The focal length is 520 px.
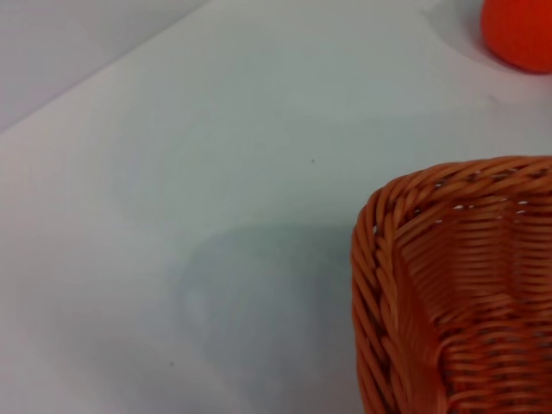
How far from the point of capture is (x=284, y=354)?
256 millimetres

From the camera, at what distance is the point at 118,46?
34.4cm

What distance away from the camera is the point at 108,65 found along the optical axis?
1.147ft

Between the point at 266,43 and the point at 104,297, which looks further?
the point at 266,43

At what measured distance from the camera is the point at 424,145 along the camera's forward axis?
343mm

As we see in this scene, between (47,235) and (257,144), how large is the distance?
0.135 metres

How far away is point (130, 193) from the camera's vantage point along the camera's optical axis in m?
0.311

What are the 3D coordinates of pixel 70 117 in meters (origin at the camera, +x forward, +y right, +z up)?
(0.342, -0.129, 0.059)

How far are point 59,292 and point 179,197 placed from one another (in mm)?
83

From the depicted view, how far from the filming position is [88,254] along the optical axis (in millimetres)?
287

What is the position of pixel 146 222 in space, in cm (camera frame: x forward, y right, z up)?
(30.0, -7.1, -0.7)

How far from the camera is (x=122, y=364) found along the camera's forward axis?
0.251 m

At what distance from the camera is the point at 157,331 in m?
0.262

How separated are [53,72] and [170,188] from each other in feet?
0.318

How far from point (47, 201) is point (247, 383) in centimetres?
15.7

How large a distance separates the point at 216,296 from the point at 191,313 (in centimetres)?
1.6

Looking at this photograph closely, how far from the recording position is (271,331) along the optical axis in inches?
10.35

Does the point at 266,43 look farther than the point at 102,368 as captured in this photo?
Yes

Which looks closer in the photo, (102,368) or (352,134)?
(102,368)

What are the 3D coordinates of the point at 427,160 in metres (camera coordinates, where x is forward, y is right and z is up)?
(0.335, 0.100, 0.031)

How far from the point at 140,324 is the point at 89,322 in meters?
0.025
